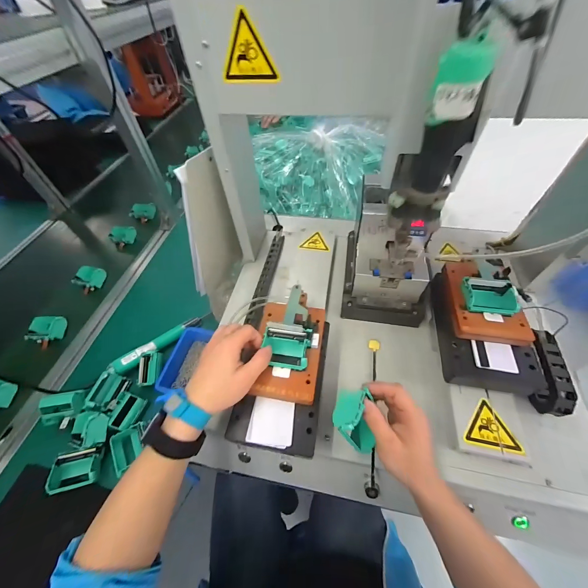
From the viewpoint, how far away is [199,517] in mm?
616

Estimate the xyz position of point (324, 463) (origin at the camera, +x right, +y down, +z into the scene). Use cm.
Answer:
(5.0, 27.2, 41.6)

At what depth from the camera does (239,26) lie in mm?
298

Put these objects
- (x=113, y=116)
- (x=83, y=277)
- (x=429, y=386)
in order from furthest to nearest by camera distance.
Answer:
(x=83, y=277)
(x=113, y=116)
(x=429, y=386)

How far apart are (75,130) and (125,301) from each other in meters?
0.84

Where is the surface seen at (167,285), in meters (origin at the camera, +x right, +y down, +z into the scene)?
(-0.425, -0.027, 0.873)

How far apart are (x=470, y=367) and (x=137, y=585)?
1.582 ft

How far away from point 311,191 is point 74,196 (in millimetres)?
994

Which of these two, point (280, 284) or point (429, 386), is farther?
point (280, 284)

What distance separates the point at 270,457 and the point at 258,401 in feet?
0.44

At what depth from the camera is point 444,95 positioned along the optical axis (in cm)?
23.2

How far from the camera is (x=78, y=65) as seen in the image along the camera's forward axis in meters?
0.61

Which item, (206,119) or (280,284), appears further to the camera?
(280,284)

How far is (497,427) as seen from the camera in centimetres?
37.4

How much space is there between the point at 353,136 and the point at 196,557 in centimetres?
135.1

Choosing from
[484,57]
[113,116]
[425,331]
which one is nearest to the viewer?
[484,57]

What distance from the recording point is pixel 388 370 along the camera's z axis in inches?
18.53

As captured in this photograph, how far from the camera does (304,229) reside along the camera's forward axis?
2.241 feet

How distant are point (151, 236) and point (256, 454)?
83.1 centimetres

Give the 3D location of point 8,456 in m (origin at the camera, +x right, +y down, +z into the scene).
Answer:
(-0.556, 0.318, 0.505)

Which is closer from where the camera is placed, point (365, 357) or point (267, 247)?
point (365, 357)

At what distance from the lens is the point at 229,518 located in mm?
500

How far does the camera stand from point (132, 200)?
1174 mm
